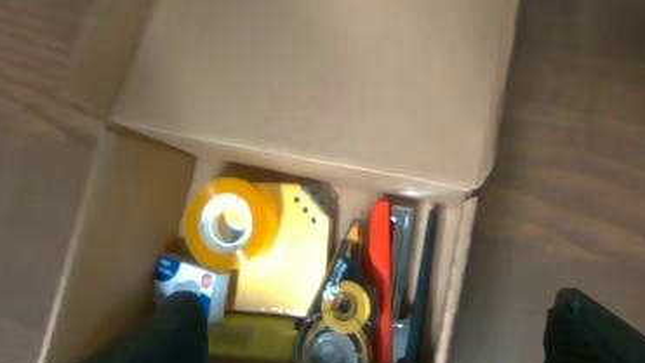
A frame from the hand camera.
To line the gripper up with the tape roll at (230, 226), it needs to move 3 inches to the left.
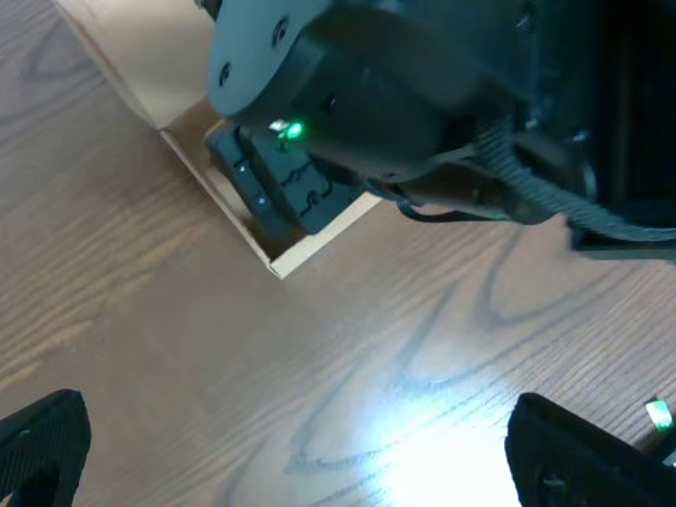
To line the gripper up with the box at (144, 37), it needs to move 5 inches to the left.
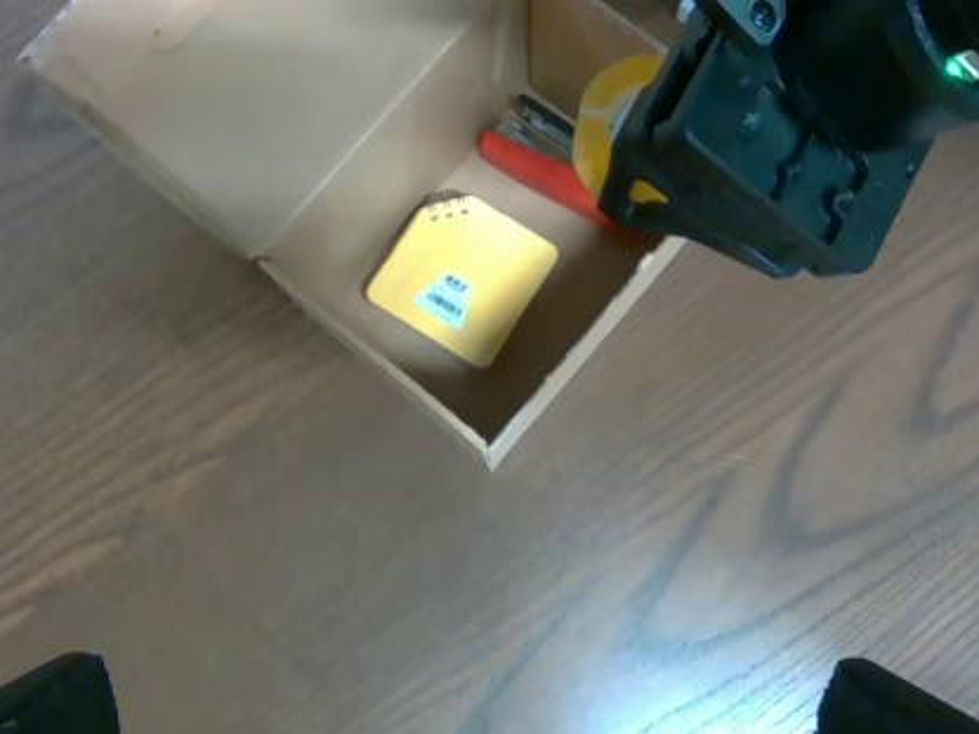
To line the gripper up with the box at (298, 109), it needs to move 3 inches to the left.
